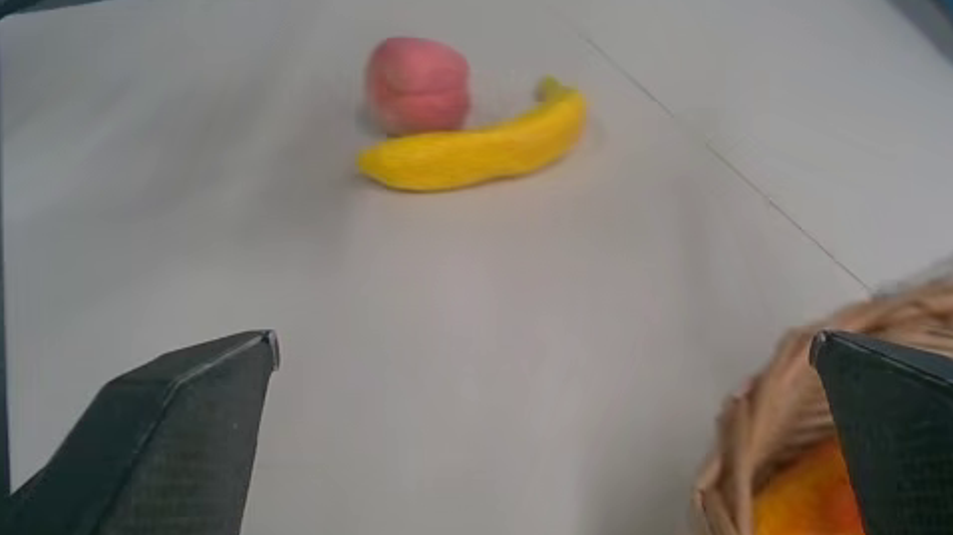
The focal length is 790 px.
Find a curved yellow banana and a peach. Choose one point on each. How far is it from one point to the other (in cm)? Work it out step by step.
Curved yellow banana: pixel (463, 158), depth ≈ 42.2 cm
Peach: pixel (419, 78), depth ≈ 43.2 cm
Gap across the image ≈ 5.2 cm
Depth gap = 43.2 − 42.2 = 1.0 cm
Distance = √(gap across the image² + depth gap²) = √(5.2² + 1.0²) = 5.3 cm
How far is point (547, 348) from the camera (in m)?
0.353
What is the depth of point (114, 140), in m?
0.453
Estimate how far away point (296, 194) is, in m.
0.425
